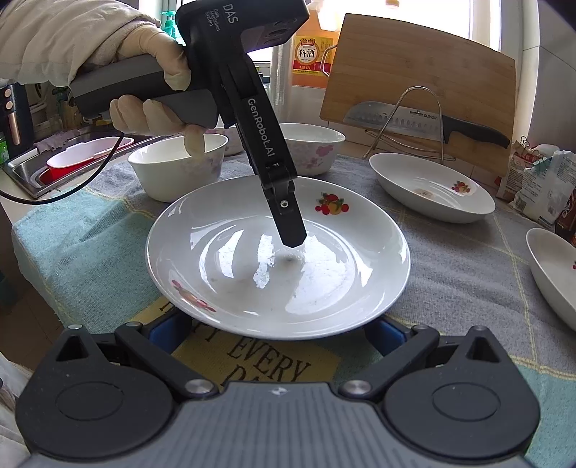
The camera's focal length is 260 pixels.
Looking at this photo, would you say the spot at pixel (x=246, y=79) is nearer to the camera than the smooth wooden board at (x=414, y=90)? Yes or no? Yes.
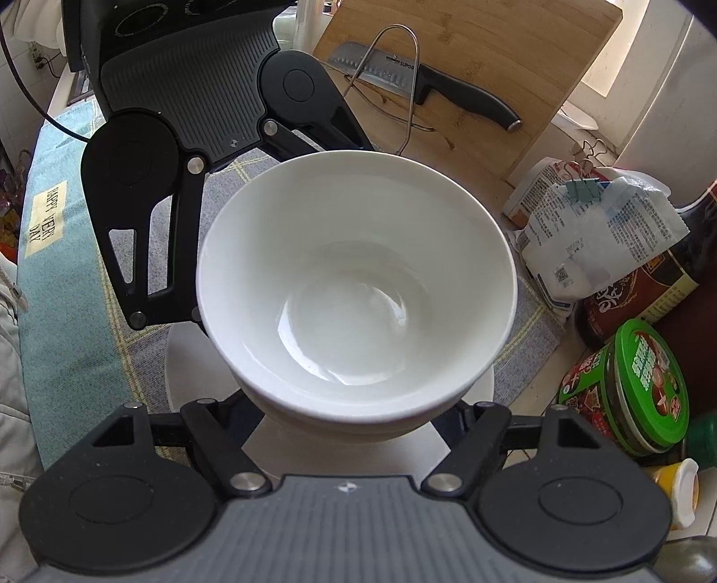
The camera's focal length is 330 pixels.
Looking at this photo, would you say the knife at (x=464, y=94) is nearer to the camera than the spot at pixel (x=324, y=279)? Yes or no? No.
